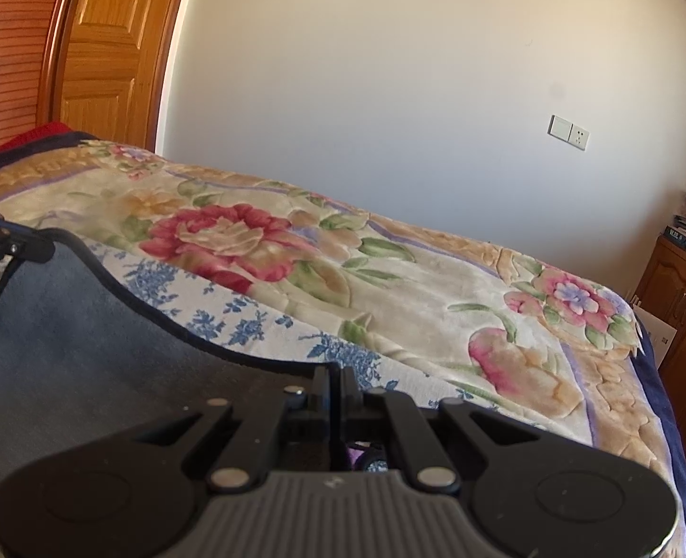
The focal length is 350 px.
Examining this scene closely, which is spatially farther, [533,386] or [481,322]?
[481,322]

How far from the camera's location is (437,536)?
0.04m

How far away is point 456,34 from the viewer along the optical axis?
1077mm

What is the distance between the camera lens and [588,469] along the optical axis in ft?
0.16

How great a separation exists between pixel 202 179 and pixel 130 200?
0.20 meters

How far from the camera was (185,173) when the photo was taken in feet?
2.48

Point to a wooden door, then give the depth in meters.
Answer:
(105, 61), 1.071 meters

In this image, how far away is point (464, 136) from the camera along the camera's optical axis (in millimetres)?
1233

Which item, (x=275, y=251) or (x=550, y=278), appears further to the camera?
(x=550, y=278)

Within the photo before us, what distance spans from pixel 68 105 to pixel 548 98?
194.0 centimetres

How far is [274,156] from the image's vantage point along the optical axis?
4.957 feet

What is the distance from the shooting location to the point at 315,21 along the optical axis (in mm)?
1211

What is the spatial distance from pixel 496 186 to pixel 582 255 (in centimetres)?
47.9

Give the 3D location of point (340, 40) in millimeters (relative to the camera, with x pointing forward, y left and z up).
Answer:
(1219, 3, 995)

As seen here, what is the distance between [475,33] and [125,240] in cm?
137.7

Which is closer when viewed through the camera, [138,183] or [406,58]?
[138,183]

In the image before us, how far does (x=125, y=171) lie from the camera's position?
2.217 feet

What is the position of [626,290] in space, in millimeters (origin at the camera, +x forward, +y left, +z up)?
(1187, -1268, -37)
